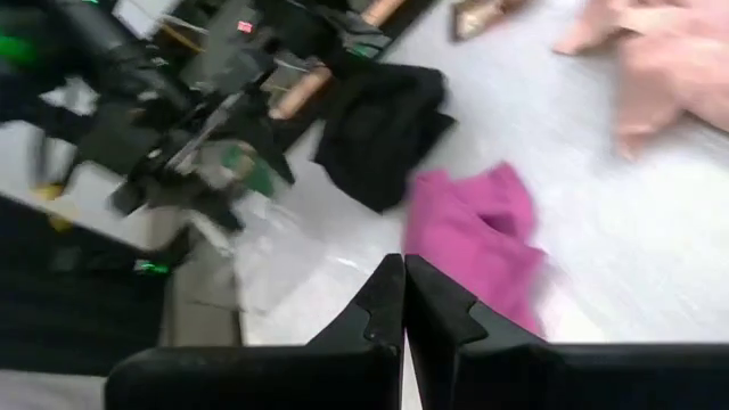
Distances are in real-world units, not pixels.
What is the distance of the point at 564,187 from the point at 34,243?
2.71 metres

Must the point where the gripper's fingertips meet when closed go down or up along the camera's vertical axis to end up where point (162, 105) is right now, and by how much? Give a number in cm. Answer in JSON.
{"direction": "up", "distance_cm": 9.5}

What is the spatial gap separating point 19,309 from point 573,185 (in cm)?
254.7

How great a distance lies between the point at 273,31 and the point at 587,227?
504 mm

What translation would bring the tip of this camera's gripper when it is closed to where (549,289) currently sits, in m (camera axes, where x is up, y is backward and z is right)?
(-0.051, -0.202, 0.141)

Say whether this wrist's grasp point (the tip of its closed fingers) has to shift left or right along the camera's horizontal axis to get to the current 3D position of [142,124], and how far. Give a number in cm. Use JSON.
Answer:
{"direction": "left", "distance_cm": 17.7}

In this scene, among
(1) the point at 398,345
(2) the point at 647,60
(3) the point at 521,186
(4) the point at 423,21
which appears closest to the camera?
(1) the point at 398,345

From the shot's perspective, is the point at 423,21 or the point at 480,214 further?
the point at 423,21

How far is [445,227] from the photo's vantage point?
0.36 meters

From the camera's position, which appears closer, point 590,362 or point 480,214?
point 590,362

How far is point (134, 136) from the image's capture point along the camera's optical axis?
0.27 metres

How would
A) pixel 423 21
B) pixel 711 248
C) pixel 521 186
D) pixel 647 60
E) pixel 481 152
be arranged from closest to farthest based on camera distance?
pixel 711 248 → pixel 647 60 → pixel 521 186 → pixel 481 152 → pixel 423 21

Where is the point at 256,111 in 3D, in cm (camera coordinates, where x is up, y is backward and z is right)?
(7.4, -28.6, -8.8)

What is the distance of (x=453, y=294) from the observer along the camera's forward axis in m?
0.08

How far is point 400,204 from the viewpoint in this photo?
461 mm

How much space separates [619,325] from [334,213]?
1.181ft

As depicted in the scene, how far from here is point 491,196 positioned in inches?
14.30

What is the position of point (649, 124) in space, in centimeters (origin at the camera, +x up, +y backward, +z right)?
(6.8, -30.4, 23.1)

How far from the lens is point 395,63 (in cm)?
61.7

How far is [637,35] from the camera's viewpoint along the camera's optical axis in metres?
0.32

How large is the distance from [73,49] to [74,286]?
96.33 inches

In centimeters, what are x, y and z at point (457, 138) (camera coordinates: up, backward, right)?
(8.4, -45.3, 10.6)

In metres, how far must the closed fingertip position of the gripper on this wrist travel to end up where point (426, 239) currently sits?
0.25

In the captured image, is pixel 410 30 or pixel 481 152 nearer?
pixel 481 152

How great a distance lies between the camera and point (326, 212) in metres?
0.54

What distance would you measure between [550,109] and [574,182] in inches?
3.73

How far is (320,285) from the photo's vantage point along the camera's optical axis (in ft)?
1.58
